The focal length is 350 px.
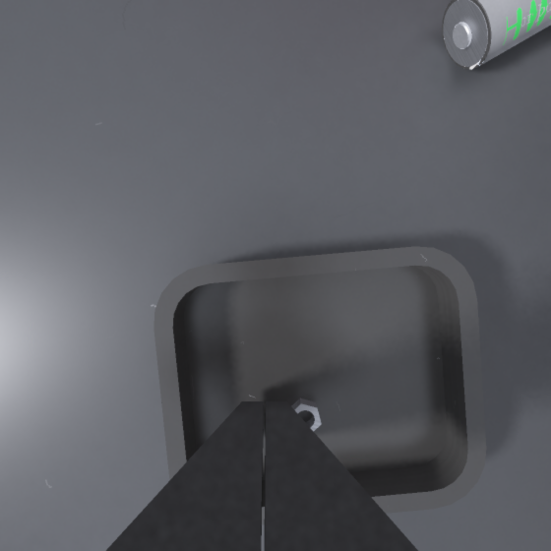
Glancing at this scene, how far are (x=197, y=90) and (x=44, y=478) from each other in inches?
5.71

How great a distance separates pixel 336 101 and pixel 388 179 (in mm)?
32

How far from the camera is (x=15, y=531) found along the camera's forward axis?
0.413 ft

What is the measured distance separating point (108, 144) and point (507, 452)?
6.92 inches

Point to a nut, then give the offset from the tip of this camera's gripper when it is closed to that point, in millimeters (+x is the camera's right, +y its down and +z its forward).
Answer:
[311, 408], offset (16, -5, -1)

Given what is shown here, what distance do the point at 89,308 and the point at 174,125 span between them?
69mm

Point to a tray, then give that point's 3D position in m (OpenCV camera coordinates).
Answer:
(338, 357), at (0.022, 0.028, 0.121)

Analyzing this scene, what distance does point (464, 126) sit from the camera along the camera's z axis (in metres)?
0.12

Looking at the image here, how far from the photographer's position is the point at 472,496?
127mm

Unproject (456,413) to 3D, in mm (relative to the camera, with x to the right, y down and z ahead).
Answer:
(59, 45, 115)

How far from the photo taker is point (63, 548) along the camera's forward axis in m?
0.13

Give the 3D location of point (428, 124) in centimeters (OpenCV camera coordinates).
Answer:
(5.2, -5.1, 12.1)

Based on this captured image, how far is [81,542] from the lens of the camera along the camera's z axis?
12.6 cm

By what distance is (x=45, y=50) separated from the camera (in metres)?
0.12

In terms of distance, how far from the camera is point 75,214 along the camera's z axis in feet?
0.40

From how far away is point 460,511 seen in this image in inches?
5.01
